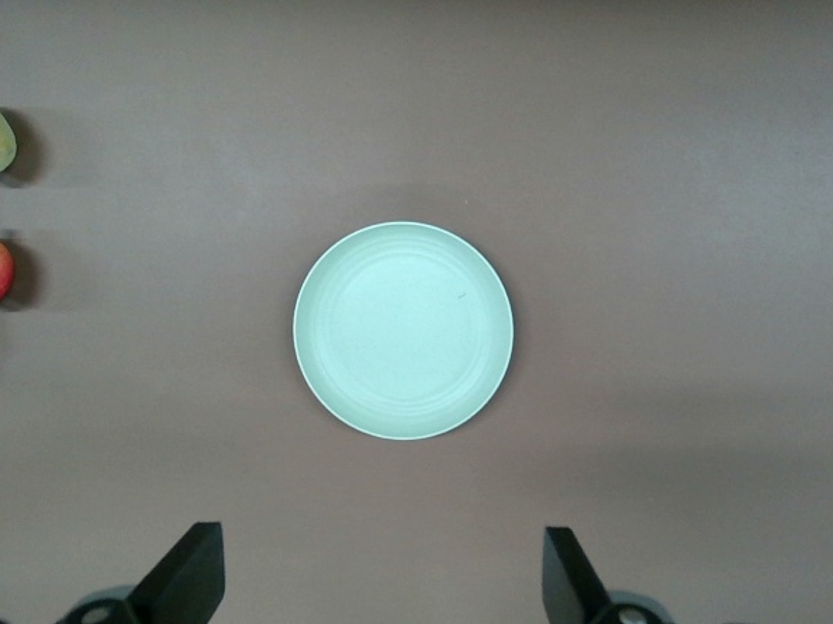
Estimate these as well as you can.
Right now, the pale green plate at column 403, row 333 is 17 inches from the gripper tips.
